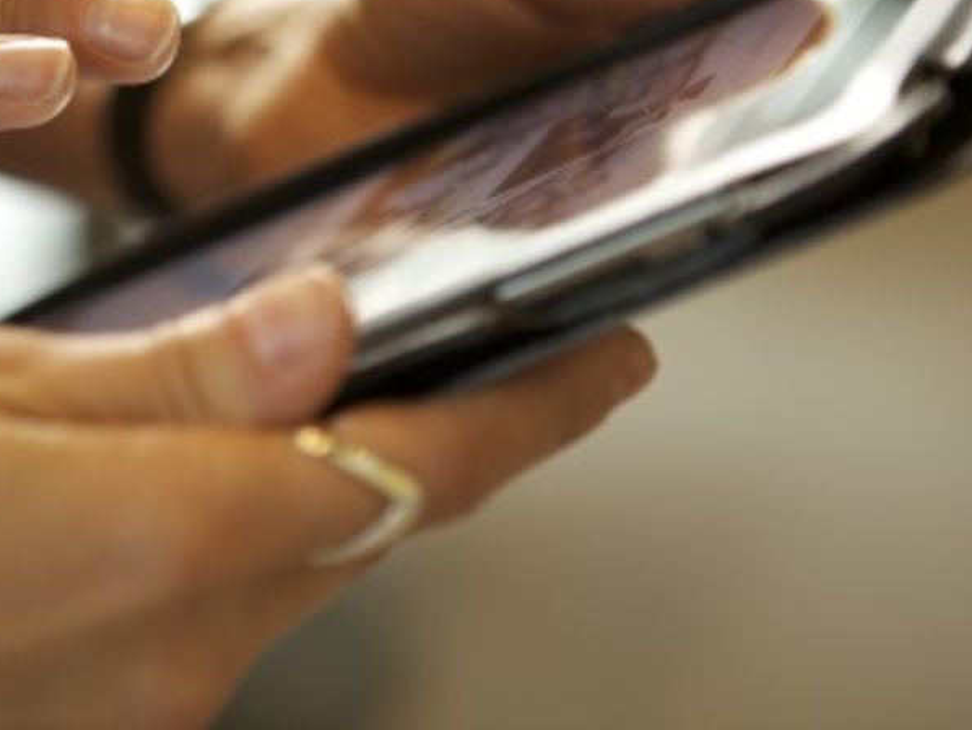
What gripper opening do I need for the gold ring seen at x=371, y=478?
19 millimetres
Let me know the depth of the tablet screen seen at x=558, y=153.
566 millimetres
